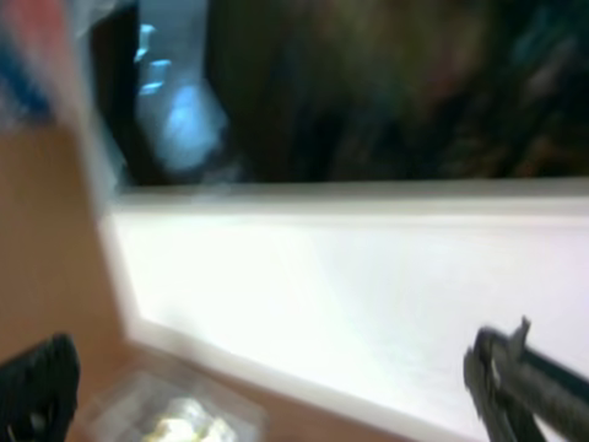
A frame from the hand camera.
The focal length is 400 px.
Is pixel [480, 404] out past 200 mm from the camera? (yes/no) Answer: No
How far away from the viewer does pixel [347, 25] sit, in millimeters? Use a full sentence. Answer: From where the picture was taken, pixel [347, 25] is about 679 mm away.
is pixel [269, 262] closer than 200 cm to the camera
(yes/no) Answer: Yes
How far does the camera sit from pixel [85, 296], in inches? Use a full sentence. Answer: Pixel [85, 296] is at a depth of 40.3 in.
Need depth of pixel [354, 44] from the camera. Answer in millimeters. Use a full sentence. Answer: From the lens, pixel [354, 44] is about 684 mm away.
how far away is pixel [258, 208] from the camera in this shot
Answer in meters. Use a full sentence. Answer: The z-distance from the camera to pixel [258, 208] is 0.715 m.
